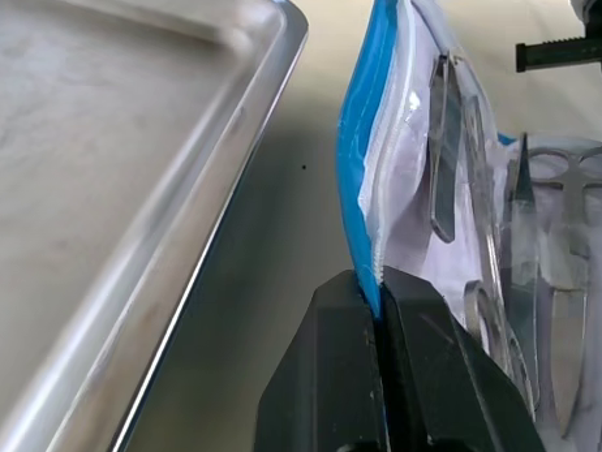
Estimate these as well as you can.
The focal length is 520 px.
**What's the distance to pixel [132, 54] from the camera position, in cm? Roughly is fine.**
23 centimetres.

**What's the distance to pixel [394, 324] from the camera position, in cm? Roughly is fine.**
7 centimetres.

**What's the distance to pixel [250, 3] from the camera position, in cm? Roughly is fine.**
24 centimetres.

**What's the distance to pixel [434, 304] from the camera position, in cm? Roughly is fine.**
7 centimetres.

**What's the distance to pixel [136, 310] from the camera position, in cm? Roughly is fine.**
11 centimetres.

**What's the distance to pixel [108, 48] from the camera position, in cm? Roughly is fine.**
23 centimetres.

